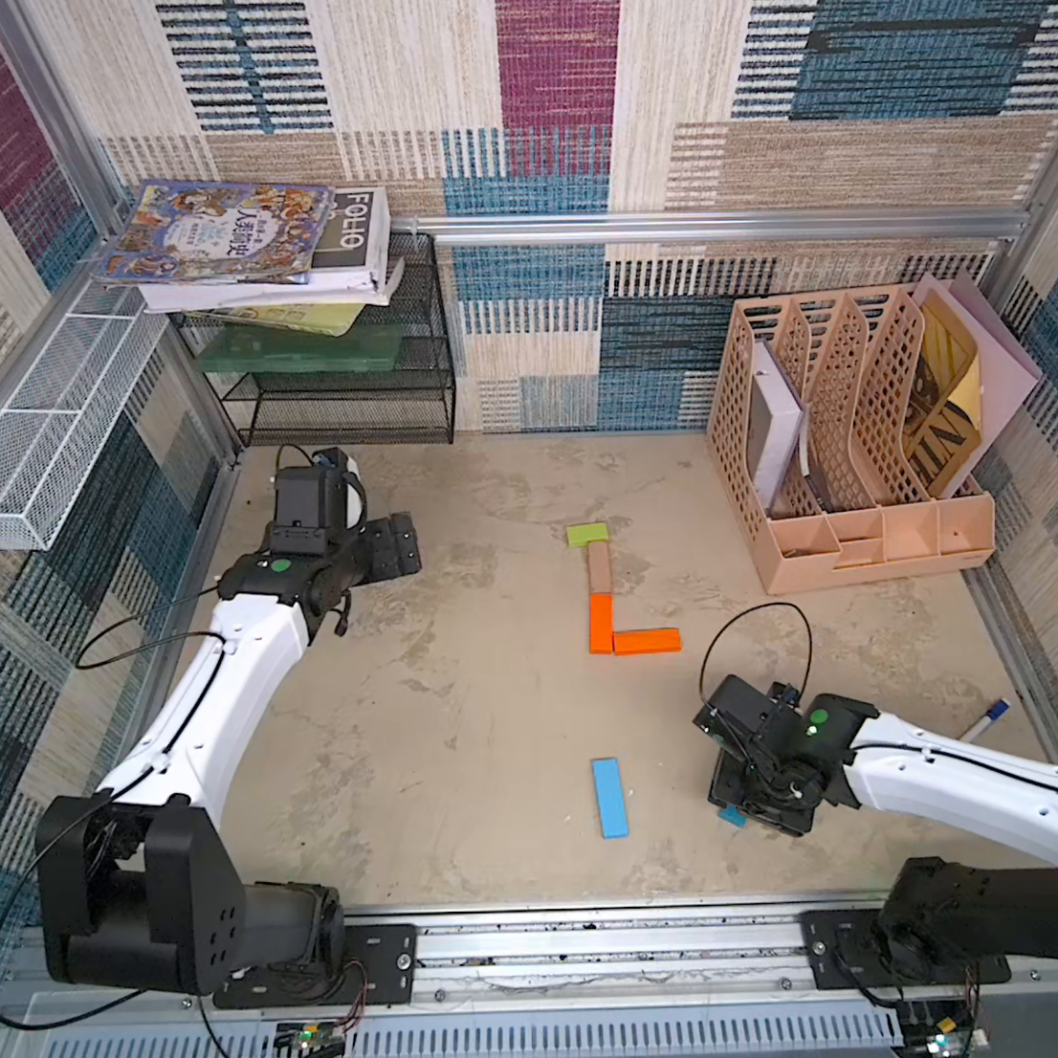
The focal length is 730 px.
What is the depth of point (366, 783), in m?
0.871
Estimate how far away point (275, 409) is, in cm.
121.1
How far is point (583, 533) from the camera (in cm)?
110.2
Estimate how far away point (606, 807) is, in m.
0.842
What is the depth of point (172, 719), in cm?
47.1
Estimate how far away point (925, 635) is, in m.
0.993
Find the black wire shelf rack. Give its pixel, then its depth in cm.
(271, 409), 121.0 cm
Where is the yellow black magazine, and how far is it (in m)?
(943, 421), 0.996 m
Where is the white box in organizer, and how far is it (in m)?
(774, 413), 0.959 m
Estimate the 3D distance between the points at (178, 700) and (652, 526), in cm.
77.1
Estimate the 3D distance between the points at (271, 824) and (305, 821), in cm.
3.9
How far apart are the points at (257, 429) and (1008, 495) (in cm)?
113.4
